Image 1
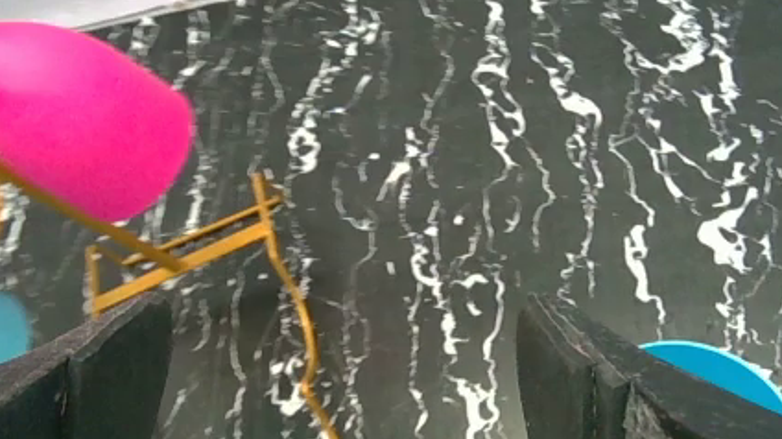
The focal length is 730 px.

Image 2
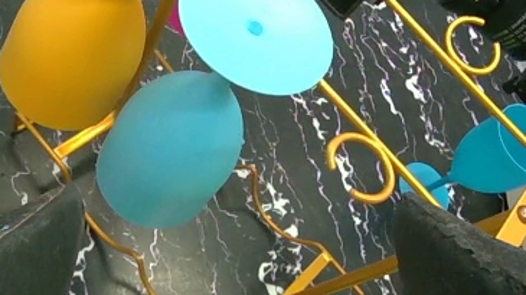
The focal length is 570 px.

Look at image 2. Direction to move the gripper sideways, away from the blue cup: right.
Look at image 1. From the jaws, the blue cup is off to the right as seen in the photo.
